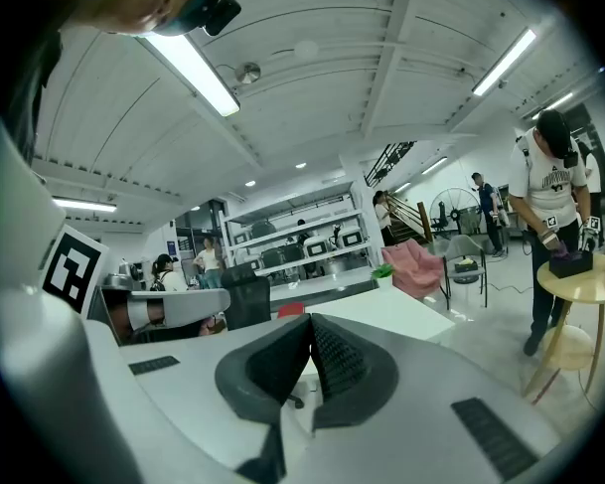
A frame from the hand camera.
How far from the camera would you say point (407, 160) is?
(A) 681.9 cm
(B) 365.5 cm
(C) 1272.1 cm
B
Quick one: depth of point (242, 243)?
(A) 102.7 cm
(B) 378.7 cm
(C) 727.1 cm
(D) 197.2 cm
D
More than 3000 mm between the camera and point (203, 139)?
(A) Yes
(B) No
B
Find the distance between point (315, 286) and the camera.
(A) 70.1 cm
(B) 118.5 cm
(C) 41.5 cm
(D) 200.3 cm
D
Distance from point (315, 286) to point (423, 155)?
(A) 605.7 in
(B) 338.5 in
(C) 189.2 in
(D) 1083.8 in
C
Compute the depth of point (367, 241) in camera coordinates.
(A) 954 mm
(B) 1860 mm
B
